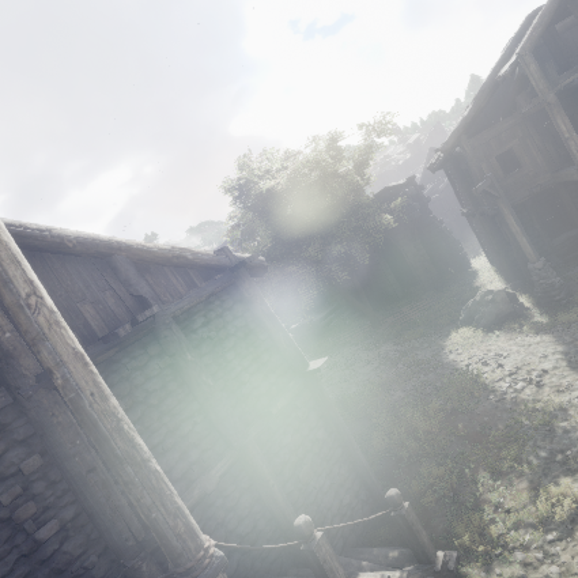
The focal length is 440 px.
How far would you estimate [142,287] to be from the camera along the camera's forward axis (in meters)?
8.25

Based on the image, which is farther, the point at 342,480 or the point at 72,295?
the point at 342,480

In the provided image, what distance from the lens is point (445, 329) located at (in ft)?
59.6

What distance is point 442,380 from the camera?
13980mm

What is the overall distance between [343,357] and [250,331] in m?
12.2

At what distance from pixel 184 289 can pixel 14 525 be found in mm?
4564

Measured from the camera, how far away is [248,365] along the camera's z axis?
943 centimetres

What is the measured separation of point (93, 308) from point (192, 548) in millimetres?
4271

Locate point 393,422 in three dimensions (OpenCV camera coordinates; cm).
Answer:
(294, 366, 1253)

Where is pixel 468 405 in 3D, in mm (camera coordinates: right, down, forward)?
(4779, 3054, 11854)

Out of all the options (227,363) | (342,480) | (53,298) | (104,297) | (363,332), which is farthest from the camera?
(363,332)

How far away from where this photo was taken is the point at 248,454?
8472mm

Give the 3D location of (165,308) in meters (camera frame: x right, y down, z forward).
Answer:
(-2.39, 0.33, 8.51)

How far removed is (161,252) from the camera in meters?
8.80

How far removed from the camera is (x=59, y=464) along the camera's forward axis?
257 inches

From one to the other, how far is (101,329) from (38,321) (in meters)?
2.81

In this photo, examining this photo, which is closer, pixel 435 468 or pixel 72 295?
pixel 72 295

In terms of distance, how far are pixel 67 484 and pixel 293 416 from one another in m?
4.55

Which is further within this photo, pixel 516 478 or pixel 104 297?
pixel 516 478

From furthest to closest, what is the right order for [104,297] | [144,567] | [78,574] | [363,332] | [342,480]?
[363,332] > [342,480] > [104,297] > [144,567] > [78,574]

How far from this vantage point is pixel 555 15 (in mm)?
14535

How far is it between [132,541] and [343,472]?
5.01 metres

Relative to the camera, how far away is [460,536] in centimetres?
856
